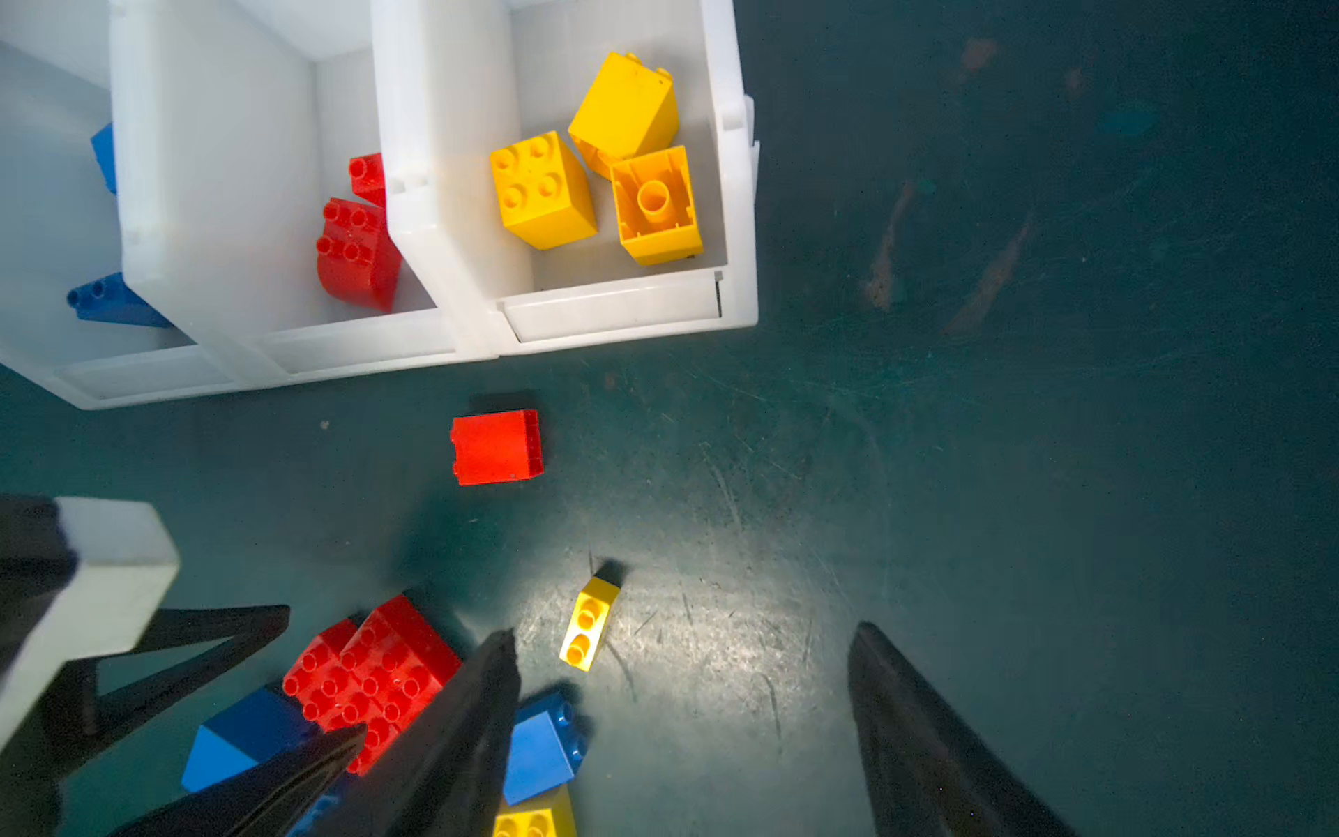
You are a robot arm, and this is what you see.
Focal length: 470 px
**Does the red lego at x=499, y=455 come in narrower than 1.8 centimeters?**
No

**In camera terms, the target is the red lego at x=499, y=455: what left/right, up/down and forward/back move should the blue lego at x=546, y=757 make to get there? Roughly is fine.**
2 centimeters to the left, 13 centimeters up and 1 centimeter forward

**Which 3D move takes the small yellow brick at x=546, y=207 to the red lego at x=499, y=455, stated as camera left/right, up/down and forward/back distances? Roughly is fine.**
3 centimeters to the left, 10 centimeters down and 3 centimeters forward

